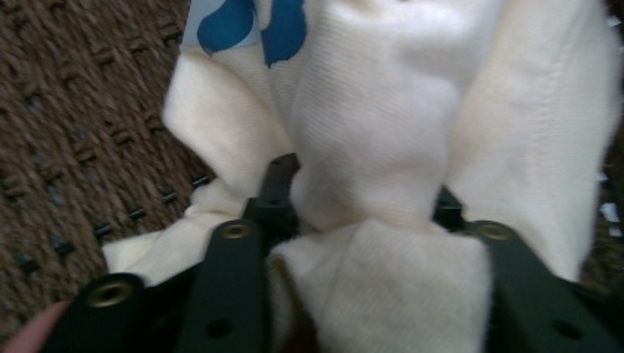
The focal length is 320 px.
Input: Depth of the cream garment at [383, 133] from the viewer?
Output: 2.9 in
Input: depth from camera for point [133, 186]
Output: 6.8 in
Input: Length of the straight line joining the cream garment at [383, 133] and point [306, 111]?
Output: 0.7 in
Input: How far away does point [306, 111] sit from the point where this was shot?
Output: 3.0 in
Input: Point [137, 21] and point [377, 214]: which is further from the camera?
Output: point [137, 21]
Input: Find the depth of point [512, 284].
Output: 2.4 in
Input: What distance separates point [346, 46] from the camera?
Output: 2.8 in
